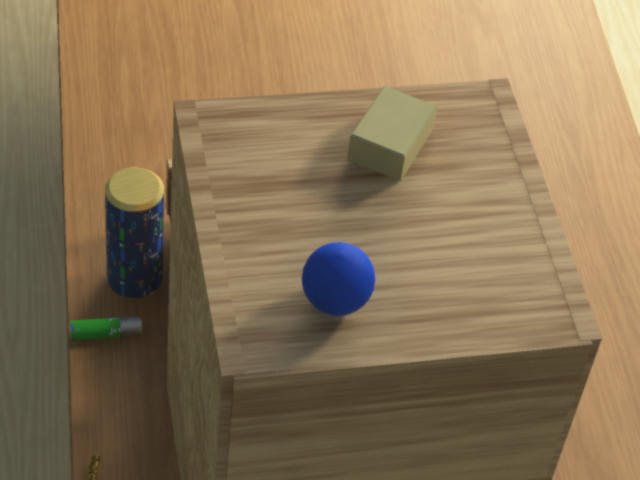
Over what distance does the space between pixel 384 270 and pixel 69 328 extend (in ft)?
1.605

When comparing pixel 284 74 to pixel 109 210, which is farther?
pixel 284 74

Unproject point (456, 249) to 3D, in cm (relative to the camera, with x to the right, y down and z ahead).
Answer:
(9.6, 0.7, 115.1)

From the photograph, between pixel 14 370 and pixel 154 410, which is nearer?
pixel 154 410

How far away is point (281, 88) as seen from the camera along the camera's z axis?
5.783 feet

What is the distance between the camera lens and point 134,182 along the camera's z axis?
1.476 m

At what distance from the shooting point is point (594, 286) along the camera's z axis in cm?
161.9

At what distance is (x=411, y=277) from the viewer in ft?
3.712

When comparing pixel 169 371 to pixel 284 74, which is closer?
pixel 169 371

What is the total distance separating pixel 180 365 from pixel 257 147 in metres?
0.236

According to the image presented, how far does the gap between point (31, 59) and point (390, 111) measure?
1.534 m

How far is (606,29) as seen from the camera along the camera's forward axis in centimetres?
279.4

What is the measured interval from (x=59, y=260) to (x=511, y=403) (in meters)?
1.324

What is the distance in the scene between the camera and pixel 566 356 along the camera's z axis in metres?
1.112

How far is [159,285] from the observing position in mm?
1564

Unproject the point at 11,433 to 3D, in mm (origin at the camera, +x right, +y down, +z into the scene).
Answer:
(-408, 256, 2167)

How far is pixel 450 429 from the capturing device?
1157 mm
